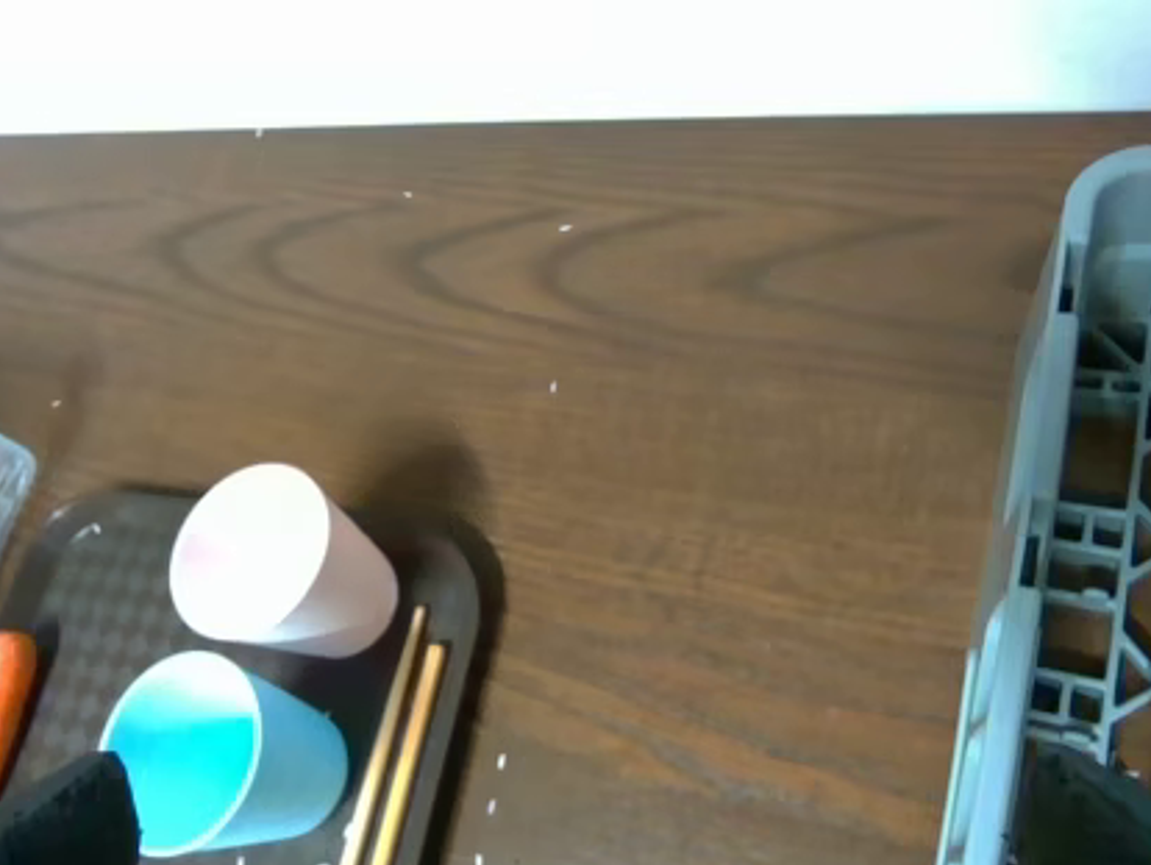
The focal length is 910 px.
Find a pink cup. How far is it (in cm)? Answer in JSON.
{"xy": [287, 585], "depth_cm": 37.1}
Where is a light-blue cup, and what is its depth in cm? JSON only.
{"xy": [218, 732], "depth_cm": 39.4}
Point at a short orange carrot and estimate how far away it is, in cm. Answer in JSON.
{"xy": [1, 668], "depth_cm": 47.3}
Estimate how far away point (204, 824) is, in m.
0.37
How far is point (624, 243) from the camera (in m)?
0.49
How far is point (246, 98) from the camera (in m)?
0.60
